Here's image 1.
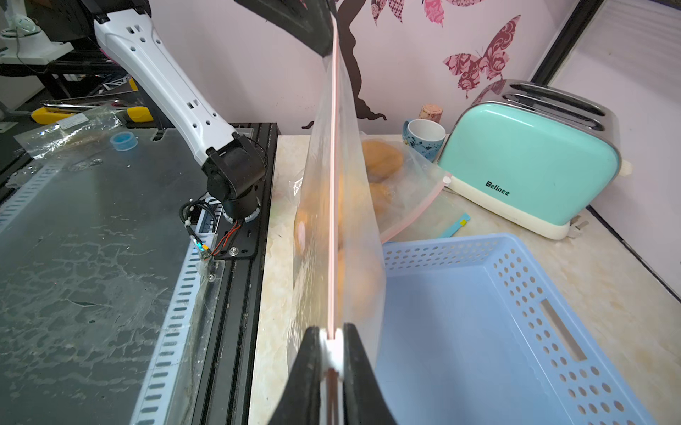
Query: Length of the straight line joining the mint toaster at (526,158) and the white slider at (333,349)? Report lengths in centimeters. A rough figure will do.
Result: Best guess: 49 cm.
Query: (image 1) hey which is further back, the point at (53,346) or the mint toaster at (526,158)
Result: The farther one is the mint toaster at (526,158).
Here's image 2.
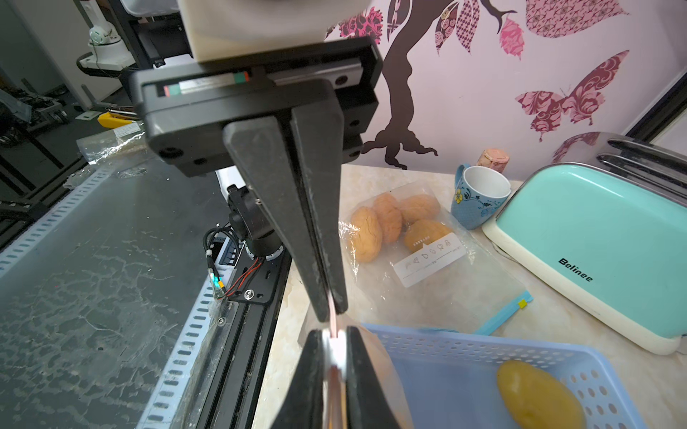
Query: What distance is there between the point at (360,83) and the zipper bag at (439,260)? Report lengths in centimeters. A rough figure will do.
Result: My estimate is 34 cm.
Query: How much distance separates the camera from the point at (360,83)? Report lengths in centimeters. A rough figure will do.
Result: Approximately 12 cm.
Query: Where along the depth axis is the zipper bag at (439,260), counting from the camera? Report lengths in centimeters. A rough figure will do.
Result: The depth is 39 cm.
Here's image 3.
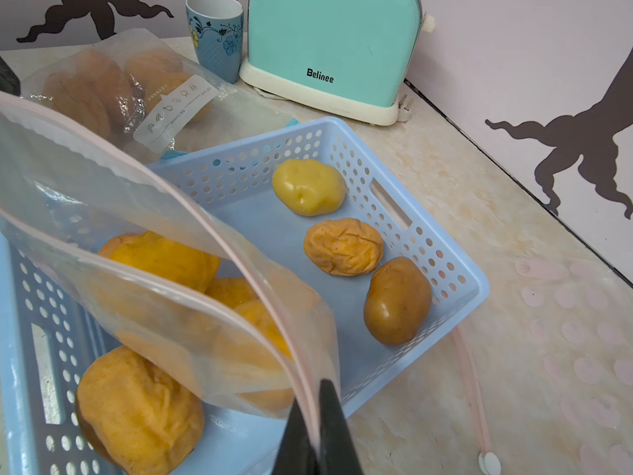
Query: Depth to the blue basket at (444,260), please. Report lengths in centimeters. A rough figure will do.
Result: I'd estimate 30 cm.
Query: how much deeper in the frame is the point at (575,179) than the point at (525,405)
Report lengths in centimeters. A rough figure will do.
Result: My estimate is 17 cm.
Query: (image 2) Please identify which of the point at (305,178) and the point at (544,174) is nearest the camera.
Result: The point at (305,178), I think.
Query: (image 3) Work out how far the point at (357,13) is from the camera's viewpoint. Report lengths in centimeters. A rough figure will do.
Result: Roughly 39 cm.
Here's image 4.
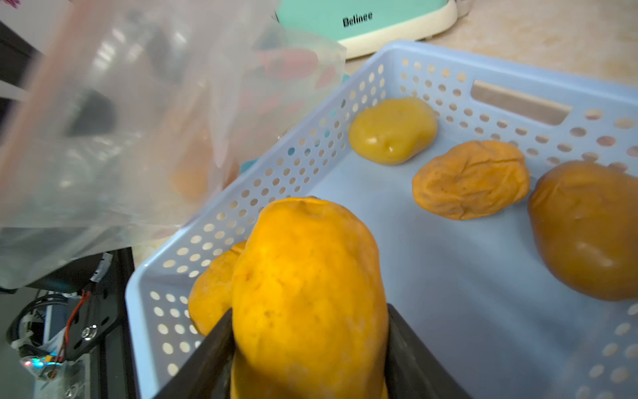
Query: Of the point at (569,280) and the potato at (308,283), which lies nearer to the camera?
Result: The potato at (308,283).
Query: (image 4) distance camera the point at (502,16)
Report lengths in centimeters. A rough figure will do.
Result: Around 33 cm.
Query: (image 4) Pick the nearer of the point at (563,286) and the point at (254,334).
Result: The closer one is the point at (254,334).
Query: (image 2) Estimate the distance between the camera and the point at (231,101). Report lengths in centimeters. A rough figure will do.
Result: Somewhere near 9 cm.
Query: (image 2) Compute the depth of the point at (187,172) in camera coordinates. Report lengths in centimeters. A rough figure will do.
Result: 12 cm.
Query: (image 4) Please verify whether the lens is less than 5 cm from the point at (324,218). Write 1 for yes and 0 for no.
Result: 0
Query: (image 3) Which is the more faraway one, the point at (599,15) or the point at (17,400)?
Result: Farther: the point at (599,15)
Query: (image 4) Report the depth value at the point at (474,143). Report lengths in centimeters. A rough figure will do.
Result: Around 18 cm.
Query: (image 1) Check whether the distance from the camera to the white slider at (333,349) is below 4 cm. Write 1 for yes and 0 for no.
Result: 0
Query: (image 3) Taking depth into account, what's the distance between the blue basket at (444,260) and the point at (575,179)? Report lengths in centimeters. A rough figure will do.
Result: About 35 cm.
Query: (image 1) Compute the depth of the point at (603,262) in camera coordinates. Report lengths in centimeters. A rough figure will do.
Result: Its depth is about 44 cm.
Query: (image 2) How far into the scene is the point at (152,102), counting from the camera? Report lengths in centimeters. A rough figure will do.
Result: Around 9 cm.
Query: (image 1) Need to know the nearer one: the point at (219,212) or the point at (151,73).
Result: The point at (151,73), I think.
